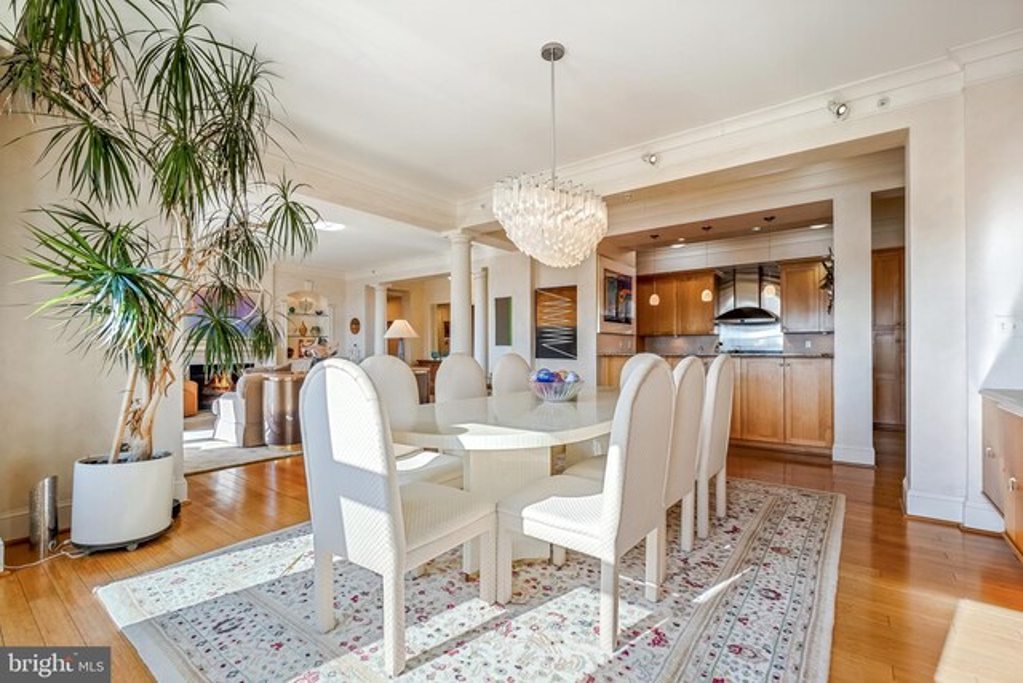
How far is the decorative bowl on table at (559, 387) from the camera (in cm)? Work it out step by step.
Edges: (530, 379), (582, 385)
Actual size ≈ 29.1 cm
Size in the image = √((582 − 530)² + (385 − 379)²) = 52 px
Focal length ≈ 460 px
Distance from the camera = focal length × actual size ÷ size in the image = 460 × 29.1 ÷ 52 = 257.4 cm
